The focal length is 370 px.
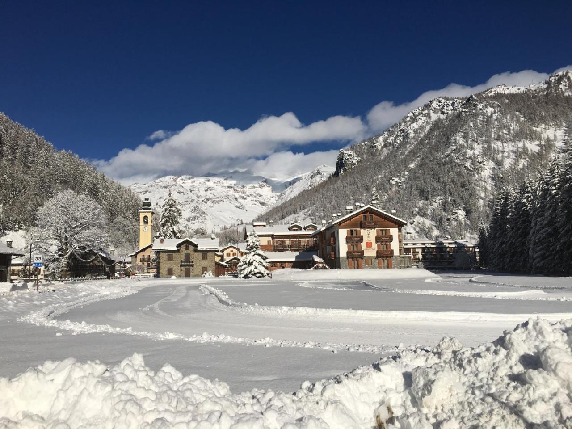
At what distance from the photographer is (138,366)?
5664 millimetres

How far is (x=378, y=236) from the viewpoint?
62.8 m

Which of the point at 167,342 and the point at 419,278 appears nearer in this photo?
the point at 167,342

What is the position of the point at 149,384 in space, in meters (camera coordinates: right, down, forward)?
(-1.91, 2.37, 5.18)

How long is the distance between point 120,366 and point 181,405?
143 cm

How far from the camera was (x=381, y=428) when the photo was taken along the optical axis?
493 centimetres

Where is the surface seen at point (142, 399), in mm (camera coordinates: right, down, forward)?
(-1782, 2298, 4609)

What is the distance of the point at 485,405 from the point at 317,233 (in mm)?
73388

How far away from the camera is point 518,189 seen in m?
67.1

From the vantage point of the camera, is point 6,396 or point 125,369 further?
point 125,369

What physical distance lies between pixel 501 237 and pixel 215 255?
2051 inches

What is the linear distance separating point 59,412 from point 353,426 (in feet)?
11.8

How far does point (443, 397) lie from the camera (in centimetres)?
487

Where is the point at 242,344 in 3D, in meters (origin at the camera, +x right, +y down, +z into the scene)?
(-1.19, 3.56, 10.16)

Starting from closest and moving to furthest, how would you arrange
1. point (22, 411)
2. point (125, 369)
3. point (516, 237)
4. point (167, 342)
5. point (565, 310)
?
1. point (22, 411)
2. point (125, 369)
3. point (167, 342)
4. point (565, 310)
5. point (516, 237)

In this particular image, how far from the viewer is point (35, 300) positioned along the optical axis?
2450 cm

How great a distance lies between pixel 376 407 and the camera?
17.0 ft

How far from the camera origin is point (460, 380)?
16.8ft

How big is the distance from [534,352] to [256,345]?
21.8ft

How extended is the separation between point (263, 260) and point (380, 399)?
175 feet

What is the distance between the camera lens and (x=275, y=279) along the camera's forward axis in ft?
184

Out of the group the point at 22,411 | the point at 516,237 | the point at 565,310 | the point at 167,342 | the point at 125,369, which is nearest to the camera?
the point at 22,411

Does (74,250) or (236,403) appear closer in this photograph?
(236,403)
